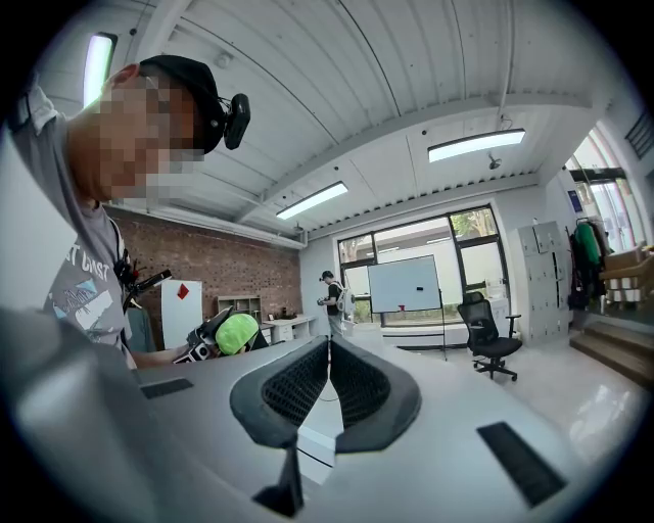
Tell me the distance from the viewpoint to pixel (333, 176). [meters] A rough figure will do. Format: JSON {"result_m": 2.0}
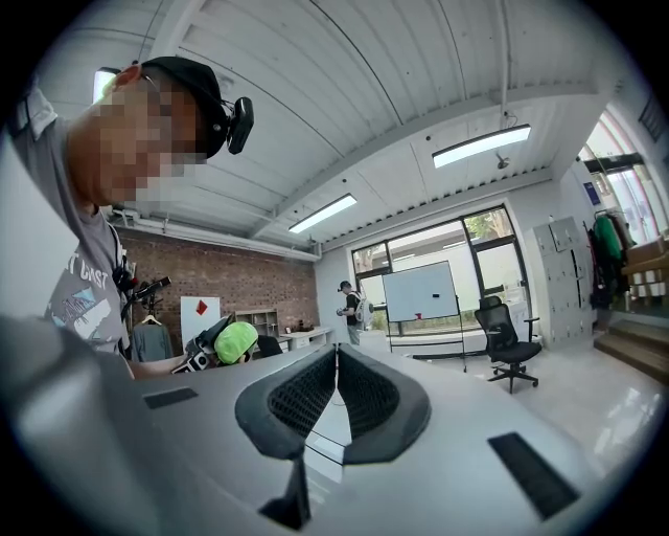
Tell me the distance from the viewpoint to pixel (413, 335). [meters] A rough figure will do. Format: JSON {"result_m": 3.0}
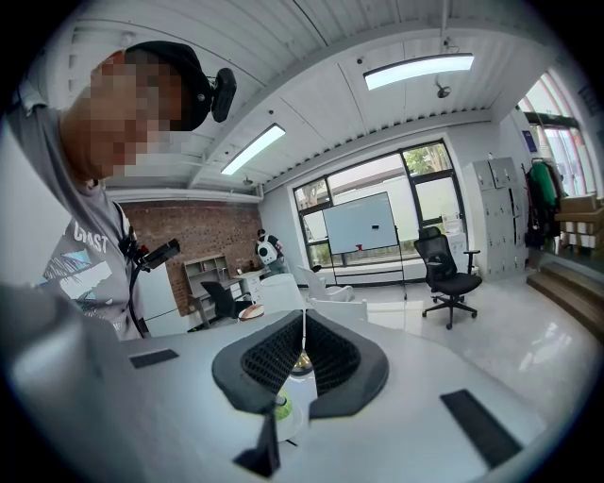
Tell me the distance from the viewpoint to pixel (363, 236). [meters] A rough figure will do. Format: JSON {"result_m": 2.3}
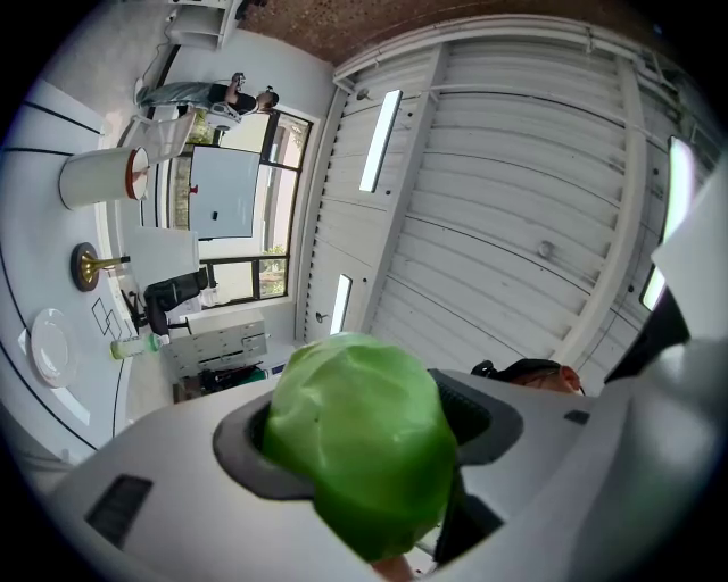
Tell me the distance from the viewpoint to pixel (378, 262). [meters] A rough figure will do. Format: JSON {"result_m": 1.9}
